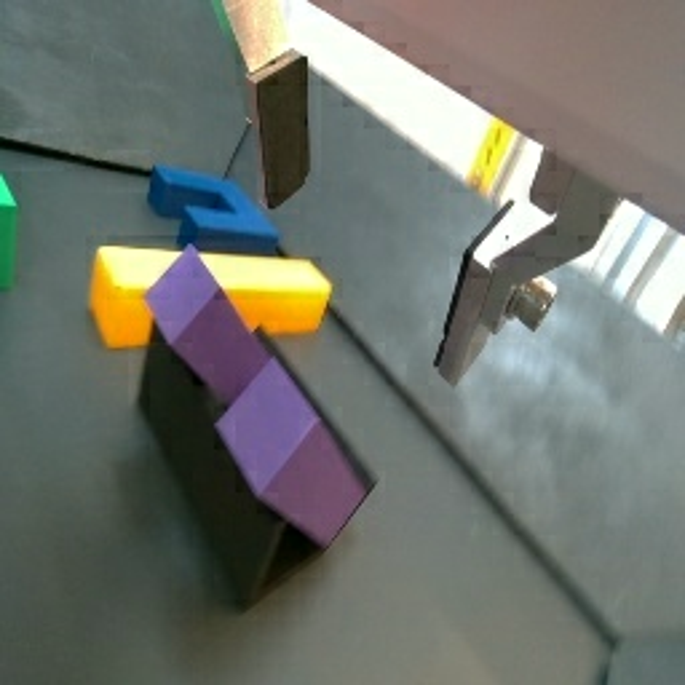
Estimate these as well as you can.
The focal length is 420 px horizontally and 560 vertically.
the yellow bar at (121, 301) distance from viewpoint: 26.4 centimetres
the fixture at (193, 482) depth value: 21.7 centimetres
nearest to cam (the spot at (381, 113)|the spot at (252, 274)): The spot at (252, 274)
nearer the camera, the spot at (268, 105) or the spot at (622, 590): The spot at (268, 105)
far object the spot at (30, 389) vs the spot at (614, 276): The spot at (614, 276)
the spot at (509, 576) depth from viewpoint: 30.2 centimetres
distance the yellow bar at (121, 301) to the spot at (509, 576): 30.3 centimetres
